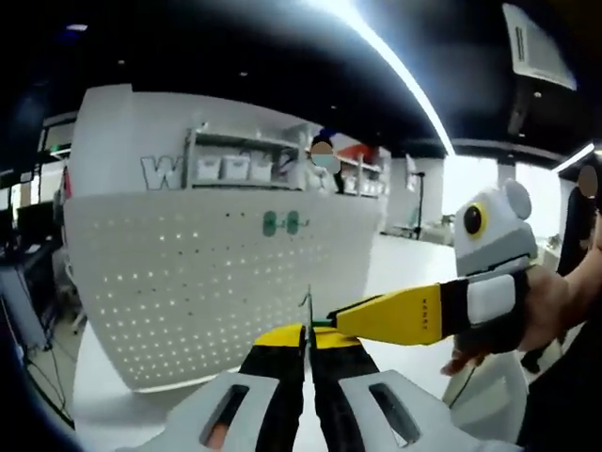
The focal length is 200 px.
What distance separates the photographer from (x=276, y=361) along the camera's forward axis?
69 millimetres

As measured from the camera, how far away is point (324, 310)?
495 mm

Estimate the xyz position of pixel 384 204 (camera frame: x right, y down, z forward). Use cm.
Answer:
(203.6, -65.8, 480.3)

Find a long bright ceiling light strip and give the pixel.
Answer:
(395,66)

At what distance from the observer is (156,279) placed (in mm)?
226

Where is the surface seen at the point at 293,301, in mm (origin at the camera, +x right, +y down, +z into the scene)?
(-25, 153, 413)

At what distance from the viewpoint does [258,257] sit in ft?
1.112

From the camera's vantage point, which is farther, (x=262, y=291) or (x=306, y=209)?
(x=306, y=209)

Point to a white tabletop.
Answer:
(113, 414)

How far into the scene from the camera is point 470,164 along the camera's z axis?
342.9 centimetres

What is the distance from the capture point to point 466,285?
0.227ft

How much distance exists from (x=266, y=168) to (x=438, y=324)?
2509mm

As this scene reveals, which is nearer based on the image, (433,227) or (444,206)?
(433,227)

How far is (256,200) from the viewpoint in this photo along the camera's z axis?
0.318 m

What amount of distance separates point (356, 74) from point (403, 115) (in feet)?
5.084

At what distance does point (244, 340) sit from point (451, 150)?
536.0cm

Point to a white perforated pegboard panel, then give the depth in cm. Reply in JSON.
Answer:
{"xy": [188, 282], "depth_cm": 26.1}

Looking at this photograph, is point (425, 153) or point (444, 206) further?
point (425, 153)

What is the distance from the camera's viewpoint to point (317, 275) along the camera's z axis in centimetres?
45.0

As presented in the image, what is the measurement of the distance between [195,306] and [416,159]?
5881 millimetres
